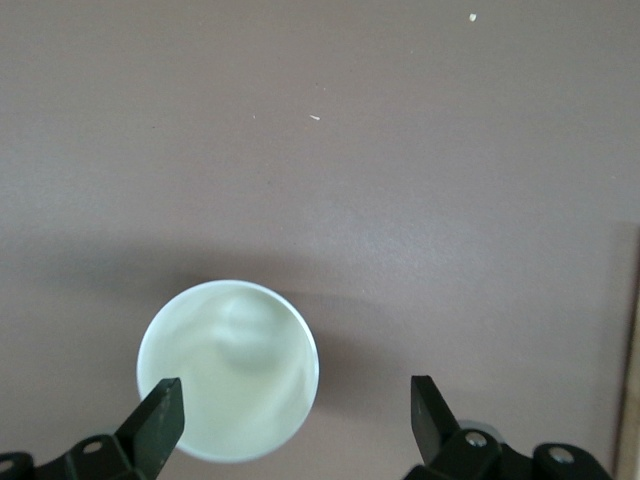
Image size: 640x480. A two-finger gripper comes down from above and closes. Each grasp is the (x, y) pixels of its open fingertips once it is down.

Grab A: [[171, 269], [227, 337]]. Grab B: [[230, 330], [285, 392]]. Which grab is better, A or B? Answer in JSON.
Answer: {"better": "A", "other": "too_narrow"}

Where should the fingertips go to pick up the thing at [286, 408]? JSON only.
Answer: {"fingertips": [[183, 377], [297, 285]]}

